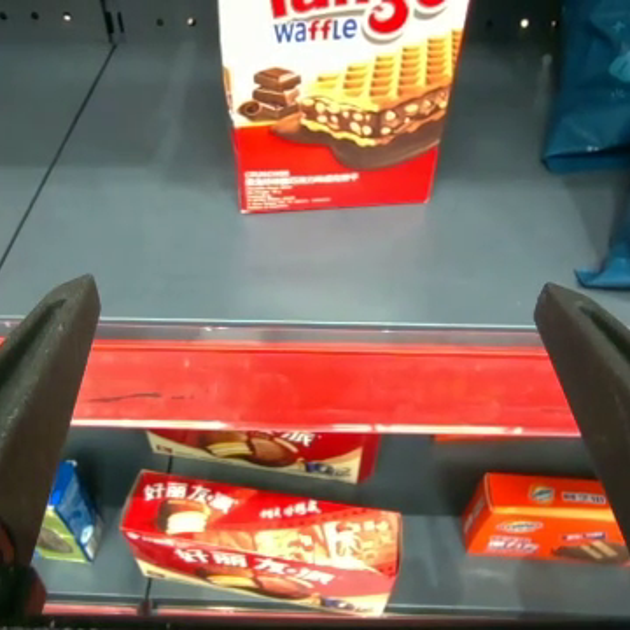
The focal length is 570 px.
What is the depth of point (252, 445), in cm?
61.1
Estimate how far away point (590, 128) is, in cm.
31.3
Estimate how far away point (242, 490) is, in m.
0.522
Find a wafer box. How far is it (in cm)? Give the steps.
Position in the image: (336, 97)
Edge pixels: (228, 106), (448, 106)
Span in pixels = 448 - 228 = 220 px
Actual span ≈ 10.0 cm
Depth = focal length · actual span / span in pixels = 570 · 10.0 / 220 = 25.9 cm
